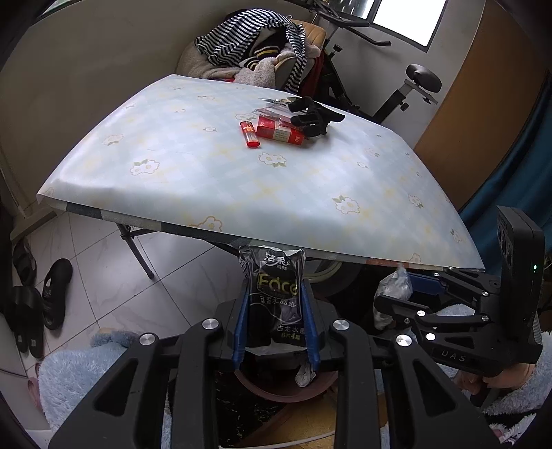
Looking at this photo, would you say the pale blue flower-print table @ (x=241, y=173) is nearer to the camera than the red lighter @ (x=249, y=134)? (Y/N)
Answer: Y
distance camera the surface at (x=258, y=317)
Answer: 10.8 cm
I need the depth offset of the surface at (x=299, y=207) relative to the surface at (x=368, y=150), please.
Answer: -17.5 cm
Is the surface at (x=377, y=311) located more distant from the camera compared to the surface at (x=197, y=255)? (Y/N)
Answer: N
